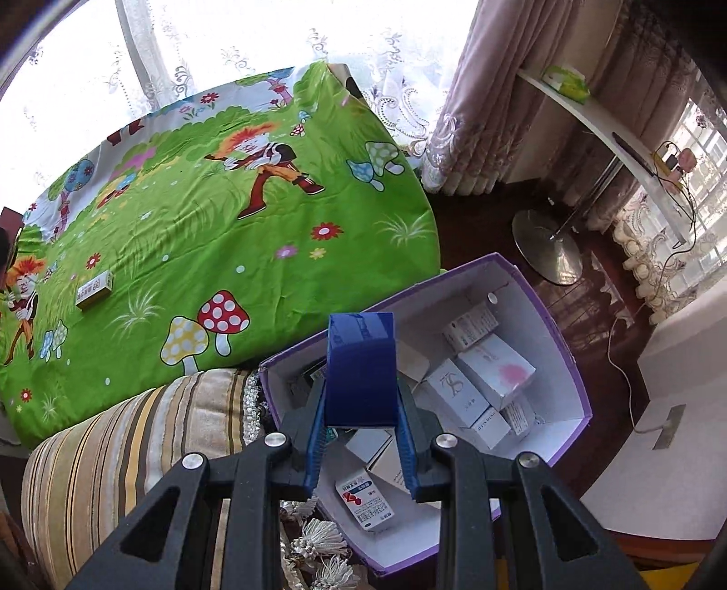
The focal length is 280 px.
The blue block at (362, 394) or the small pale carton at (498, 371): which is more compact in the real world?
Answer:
The blue block.
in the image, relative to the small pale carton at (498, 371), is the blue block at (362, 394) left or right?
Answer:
Left.
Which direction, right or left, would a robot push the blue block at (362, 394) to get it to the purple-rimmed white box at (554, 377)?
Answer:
Right.
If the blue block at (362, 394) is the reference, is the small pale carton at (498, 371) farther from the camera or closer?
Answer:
Farther.
